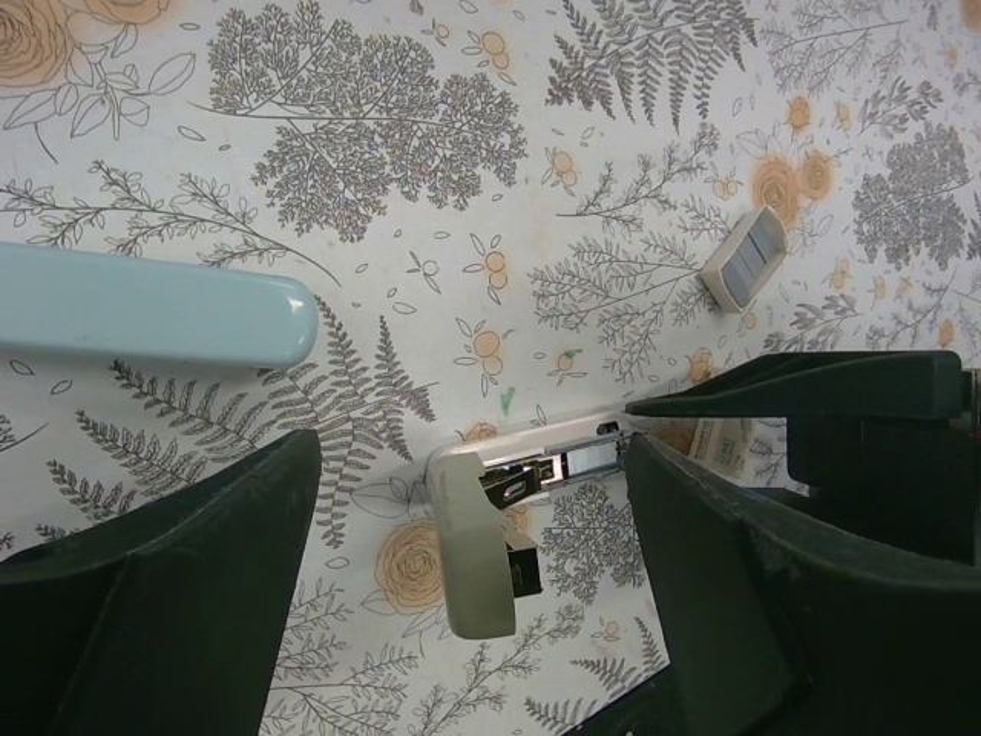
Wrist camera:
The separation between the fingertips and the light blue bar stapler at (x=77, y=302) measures 113 millimeters.
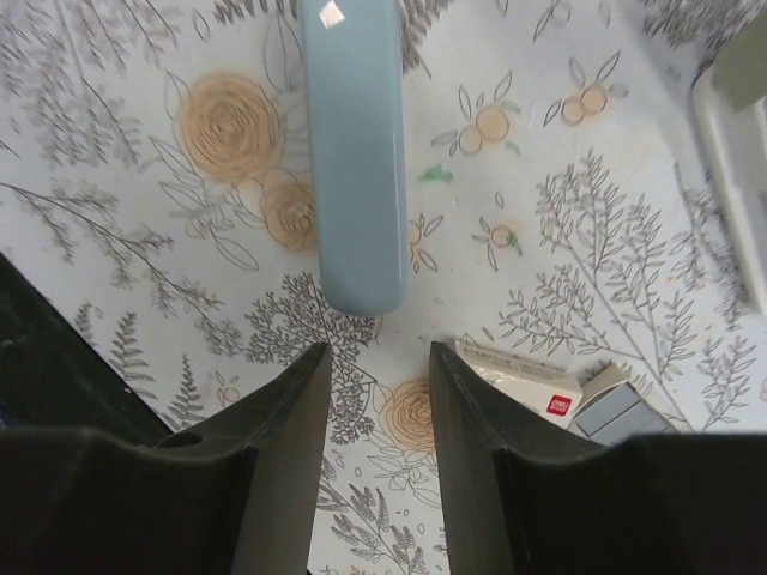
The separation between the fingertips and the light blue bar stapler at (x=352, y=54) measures 87 millimeters.
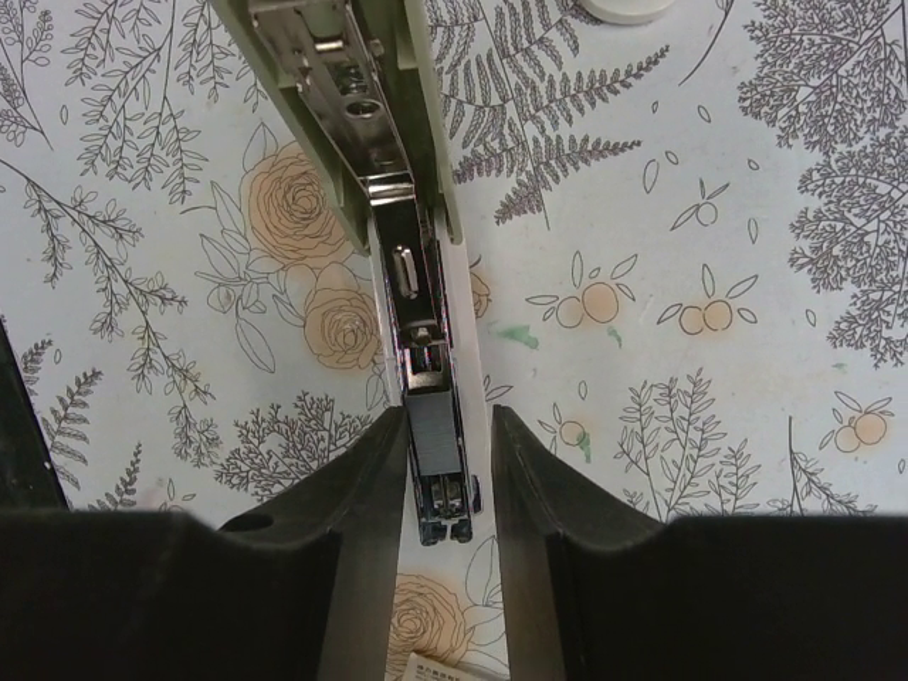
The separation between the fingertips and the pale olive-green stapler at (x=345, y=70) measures 90 millimeters.
